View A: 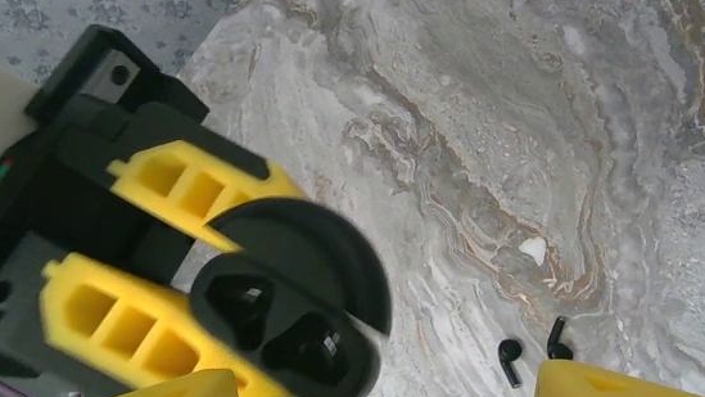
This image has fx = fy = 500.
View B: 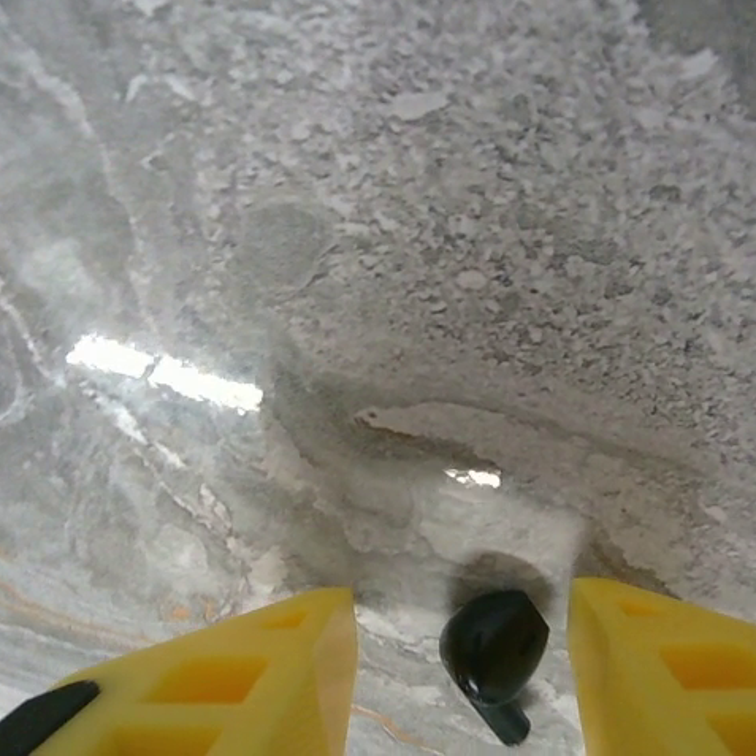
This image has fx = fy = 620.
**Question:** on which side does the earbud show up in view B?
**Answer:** Right

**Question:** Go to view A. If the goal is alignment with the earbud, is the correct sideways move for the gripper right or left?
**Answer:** Right

